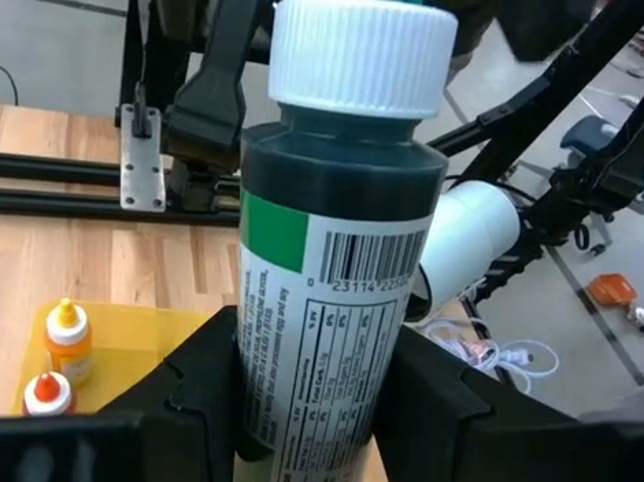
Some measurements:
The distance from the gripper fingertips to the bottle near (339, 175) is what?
5.8 centimetres.
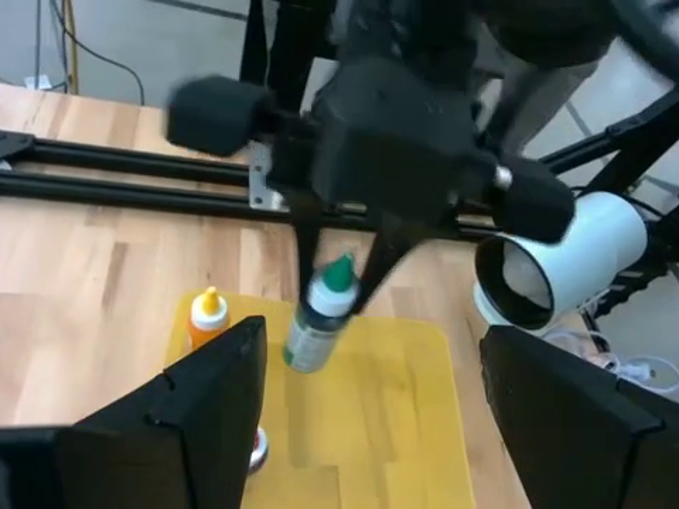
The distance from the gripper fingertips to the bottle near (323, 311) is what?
14.3 centimetres.
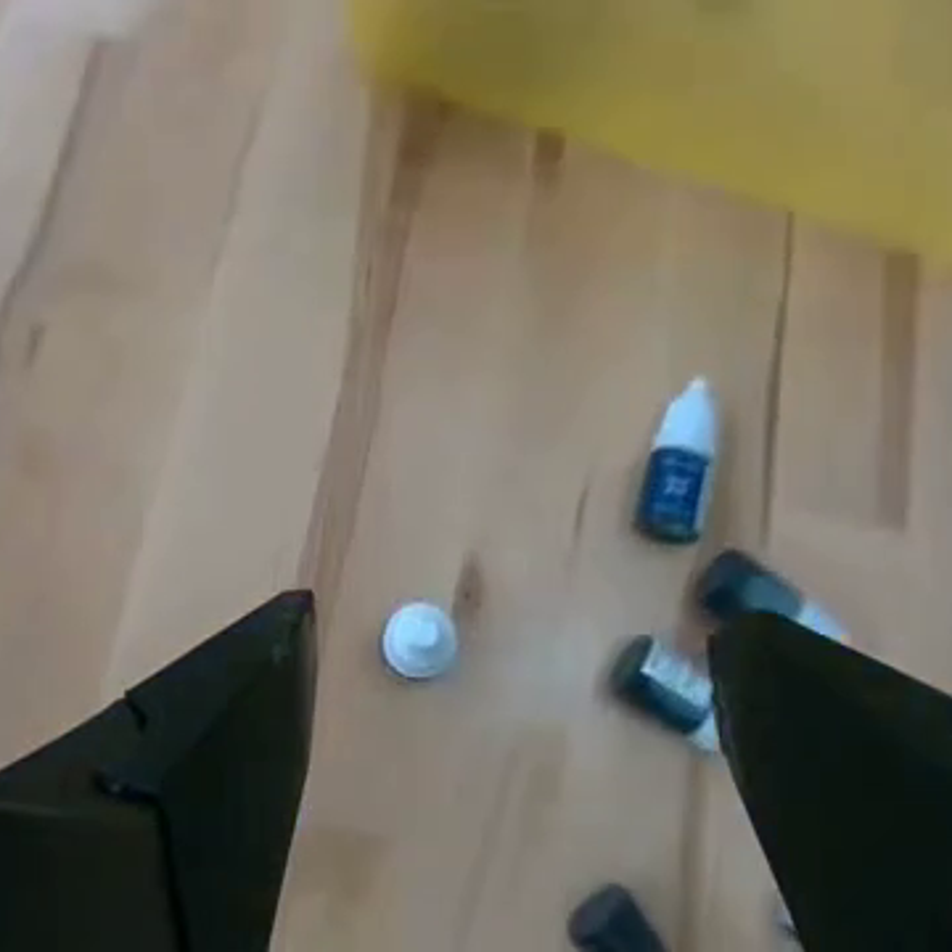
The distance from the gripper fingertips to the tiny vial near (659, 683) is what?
12.4 centimetres.
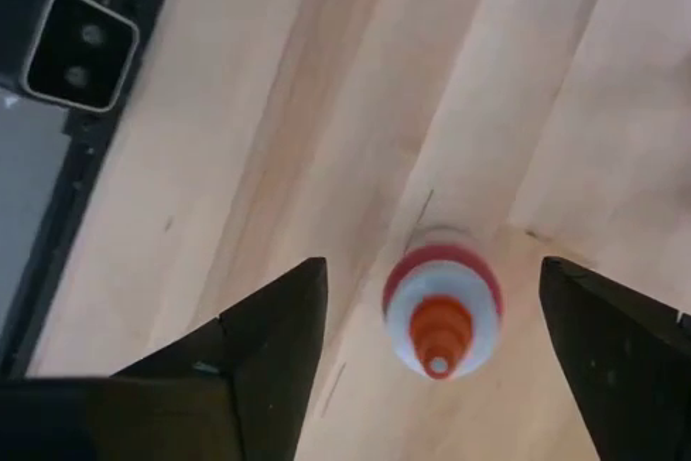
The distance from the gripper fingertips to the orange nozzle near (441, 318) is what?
0.9 centimetres.
